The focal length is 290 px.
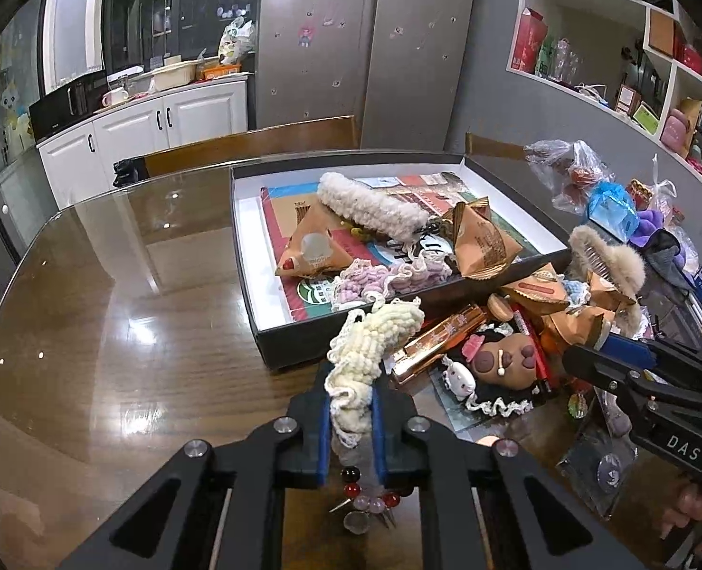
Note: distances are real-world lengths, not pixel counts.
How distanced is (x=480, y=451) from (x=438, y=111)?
4.776ft

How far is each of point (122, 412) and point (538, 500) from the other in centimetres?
21.2

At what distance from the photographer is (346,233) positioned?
25.1 cm

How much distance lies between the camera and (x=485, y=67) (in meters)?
0.94

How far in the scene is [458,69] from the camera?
40.06 inches

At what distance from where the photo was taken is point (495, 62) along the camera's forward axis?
0.88 m

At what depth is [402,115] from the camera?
1145mm

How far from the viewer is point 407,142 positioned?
1254 mm

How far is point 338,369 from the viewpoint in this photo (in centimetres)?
9.5

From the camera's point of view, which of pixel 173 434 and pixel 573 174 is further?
pixel 573 174

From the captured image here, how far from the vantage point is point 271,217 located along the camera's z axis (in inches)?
10.28

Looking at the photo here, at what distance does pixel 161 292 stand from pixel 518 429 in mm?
280

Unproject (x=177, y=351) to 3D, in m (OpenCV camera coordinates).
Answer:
(-0.117, 0.044, 0.168)

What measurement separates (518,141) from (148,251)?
1269mm

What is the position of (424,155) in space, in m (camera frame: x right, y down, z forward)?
(0.096, -0.170, 0.348)

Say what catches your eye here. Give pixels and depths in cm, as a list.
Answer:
- cream knitted scrunchie (378,341): 10.7 cm

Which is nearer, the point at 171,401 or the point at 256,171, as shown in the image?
the point at 171,401

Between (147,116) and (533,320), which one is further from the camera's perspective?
(147,116)
